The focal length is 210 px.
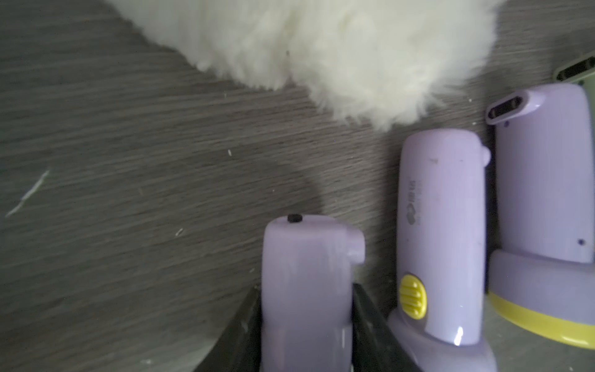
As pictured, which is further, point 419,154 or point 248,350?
point 419,154

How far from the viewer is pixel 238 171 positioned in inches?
4.06

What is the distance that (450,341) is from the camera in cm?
8.3

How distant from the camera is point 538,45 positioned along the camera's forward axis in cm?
14.4

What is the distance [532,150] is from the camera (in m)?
0.108

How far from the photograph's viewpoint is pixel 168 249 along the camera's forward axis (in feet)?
0.316

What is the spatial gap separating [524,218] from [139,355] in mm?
199

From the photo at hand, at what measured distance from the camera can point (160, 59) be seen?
3.81 inches

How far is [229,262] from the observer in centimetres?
10.2

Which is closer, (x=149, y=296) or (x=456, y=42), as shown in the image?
(x=456, y=42)

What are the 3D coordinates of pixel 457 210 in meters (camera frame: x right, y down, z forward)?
(0.065, 0.012, 0.087)

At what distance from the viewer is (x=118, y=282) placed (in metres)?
0.092

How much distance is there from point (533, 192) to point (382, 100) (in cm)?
11.2

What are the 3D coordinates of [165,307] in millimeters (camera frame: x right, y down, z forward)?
(-64, 55, 96)

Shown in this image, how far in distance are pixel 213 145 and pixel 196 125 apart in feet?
0.038

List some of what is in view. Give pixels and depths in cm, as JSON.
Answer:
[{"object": "side lug", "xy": [355, 248], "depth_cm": 7.8}, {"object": "purple flashlight", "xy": [306, 258], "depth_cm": 7.2}]

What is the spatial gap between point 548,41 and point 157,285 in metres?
0.281

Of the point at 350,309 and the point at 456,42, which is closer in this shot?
the point at 456,42
